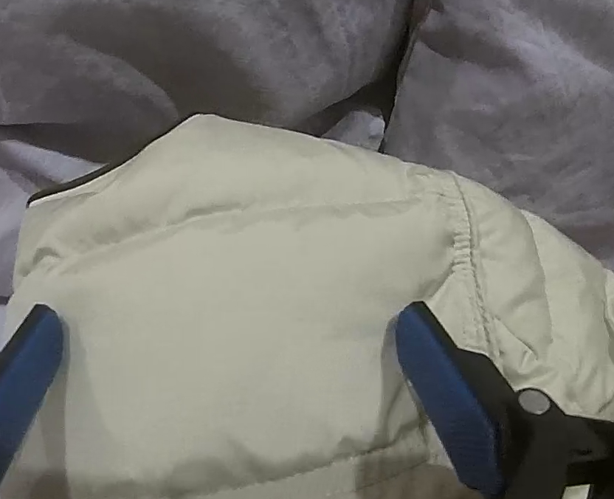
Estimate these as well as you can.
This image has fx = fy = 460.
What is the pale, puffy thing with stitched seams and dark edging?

A padded jacket

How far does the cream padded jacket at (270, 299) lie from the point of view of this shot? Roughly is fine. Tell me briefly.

Around 12 cm.

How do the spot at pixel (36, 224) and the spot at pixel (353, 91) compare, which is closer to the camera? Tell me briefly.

The nearer one is the spot at pixel (36, 224).

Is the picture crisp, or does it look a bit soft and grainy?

It looks a bit soft and grainy, with fairly dull lighting.

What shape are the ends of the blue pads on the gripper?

The blue pads have rounded ends.

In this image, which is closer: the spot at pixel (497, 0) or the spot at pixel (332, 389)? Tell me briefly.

The spot at pixel (332, 389).

